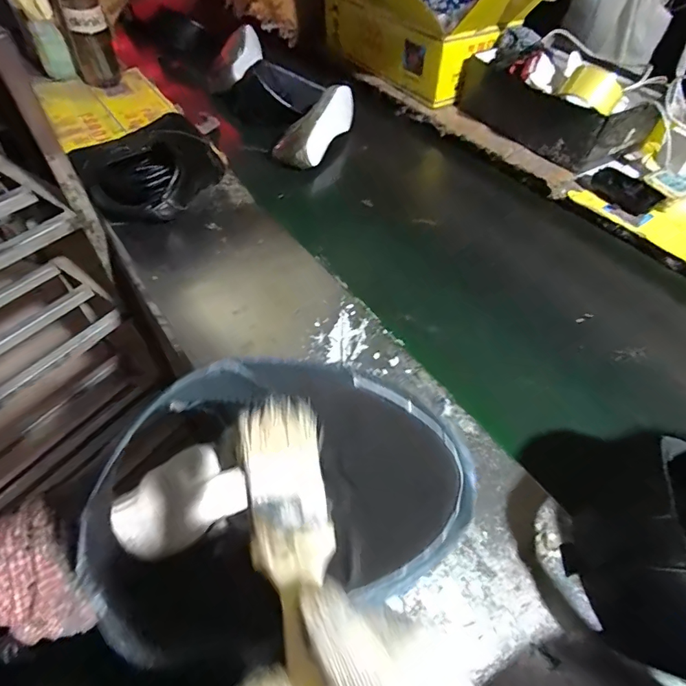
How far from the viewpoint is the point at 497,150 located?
0.826 metres

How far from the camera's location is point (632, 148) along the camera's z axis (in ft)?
2.628

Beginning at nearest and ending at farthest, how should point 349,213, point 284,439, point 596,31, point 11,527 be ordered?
point 284,439 < point 11,527 < point 349,213 < point 596,31

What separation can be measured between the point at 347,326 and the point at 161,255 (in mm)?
321

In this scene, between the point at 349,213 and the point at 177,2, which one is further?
the point at 177,2

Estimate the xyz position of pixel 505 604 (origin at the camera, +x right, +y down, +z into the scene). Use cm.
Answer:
(13.4, 21.7, 35.5)

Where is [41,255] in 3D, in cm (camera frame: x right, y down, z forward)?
(-58.9, -17.1, 83.8)

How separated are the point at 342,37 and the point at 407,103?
320 millimetres

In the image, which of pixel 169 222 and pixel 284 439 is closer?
pixel 284 439

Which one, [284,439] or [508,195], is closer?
[284,439]

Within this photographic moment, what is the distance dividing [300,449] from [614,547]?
0.279 metres

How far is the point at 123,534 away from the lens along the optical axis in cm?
29.5

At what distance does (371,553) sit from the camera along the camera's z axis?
0.300 metres

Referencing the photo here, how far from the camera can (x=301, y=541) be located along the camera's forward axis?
177mm

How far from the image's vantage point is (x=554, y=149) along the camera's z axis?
77.2cm

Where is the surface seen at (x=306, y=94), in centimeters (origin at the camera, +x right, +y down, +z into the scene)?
(-8.4, -56.9, 98.2)

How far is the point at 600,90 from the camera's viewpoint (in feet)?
2.254

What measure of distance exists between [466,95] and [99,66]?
77.2 centimetres

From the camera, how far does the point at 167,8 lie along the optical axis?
43.33 inches

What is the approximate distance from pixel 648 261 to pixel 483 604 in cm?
58.2

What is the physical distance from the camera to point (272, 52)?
1135 mm

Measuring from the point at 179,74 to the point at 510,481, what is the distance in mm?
1281

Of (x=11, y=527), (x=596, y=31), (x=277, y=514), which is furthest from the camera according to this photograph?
(x=596, y=31)
